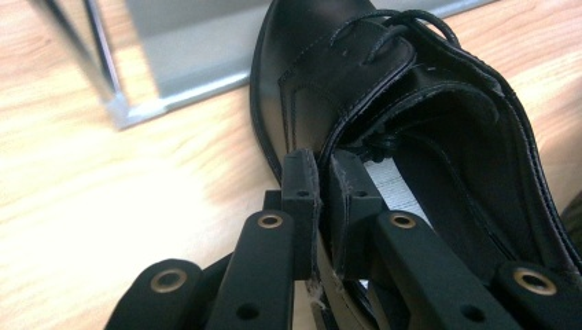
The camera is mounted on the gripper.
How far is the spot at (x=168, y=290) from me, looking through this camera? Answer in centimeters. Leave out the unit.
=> 5.5
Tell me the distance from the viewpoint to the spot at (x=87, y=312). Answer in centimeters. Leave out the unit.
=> 15.5
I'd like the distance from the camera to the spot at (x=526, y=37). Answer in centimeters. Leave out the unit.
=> 26.8
